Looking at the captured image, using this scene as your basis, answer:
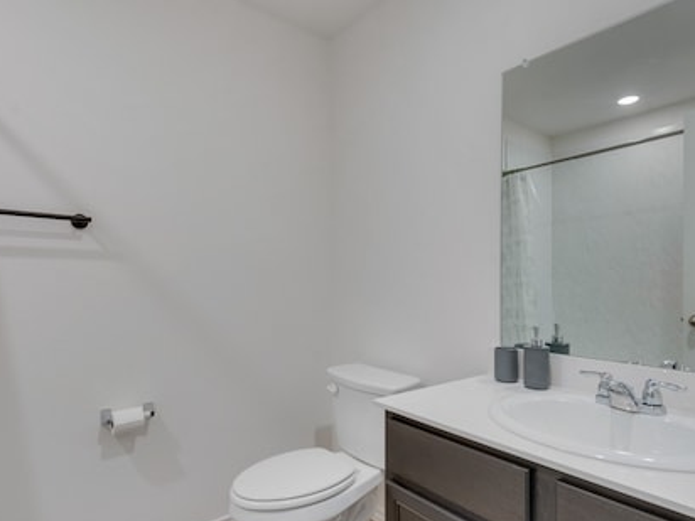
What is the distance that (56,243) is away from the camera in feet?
5.43

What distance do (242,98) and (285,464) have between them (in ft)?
5.34

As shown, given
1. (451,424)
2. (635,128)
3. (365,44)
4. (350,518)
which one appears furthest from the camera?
(365,44)

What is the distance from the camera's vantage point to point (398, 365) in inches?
77.0

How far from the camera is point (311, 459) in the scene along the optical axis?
1667 millimetres

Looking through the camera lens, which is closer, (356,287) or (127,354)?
(127,354)

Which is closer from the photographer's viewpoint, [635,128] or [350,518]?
[635,128]

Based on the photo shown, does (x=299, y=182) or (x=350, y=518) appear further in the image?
(x=299, y=182)

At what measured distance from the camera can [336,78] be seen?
2.42 metres

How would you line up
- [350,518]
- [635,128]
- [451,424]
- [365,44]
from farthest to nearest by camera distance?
1. [365,44]
2. [350,518]
3. [635,128]
4. [451,424]

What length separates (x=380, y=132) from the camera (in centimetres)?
211

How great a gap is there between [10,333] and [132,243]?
51cm

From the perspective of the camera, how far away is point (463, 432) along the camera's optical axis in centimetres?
101

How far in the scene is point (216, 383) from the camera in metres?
1.99

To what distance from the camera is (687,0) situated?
3.86 ft

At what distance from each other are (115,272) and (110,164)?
0.43 metres

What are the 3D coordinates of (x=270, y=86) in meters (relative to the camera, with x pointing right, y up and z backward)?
(-0.38, 0.85, -2.22)

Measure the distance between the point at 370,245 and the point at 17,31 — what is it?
5.16ft

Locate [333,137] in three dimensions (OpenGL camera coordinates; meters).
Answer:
(-0.08, 0.67, -2.43)

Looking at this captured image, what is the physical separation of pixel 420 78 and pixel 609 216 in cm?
99

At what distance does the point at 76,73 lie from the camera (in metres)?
1.72

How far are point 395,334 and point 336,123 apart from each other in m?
1.18

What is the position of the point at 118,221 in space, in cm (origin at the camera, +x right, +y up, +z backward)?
(-91, 15, -178)
